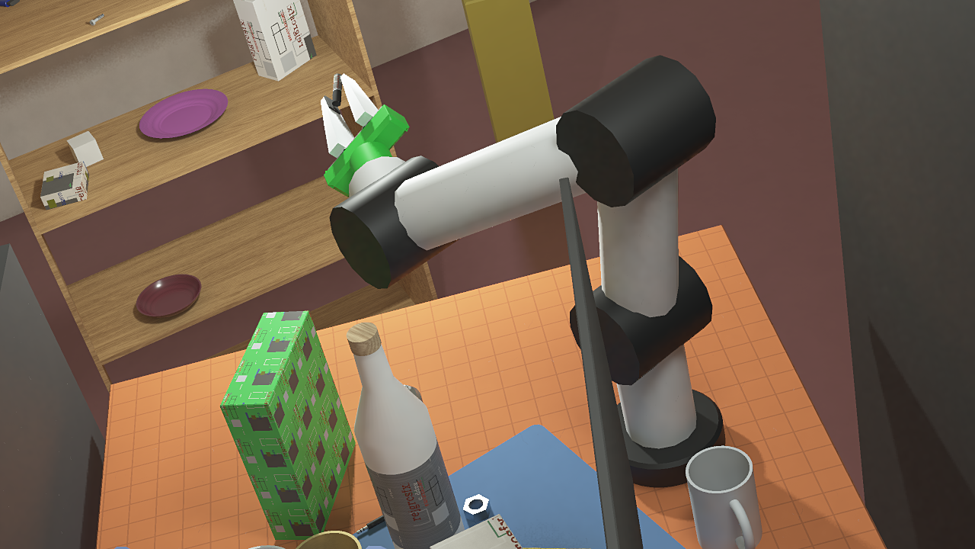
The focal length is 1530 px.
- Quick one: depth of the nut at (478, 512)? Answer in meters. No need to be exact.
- ~1.6 m
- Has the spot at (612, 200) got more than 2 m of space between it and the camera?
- no
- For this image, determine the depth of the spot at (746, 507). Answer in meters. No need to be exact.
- ~1.5 m
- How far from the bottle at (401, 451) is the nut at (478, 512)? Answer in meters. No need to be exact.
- ~0.2 m
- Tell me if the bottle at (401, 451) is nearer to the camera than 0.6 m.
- no
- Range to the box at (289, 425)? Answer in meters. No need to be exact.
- ~1.6 m
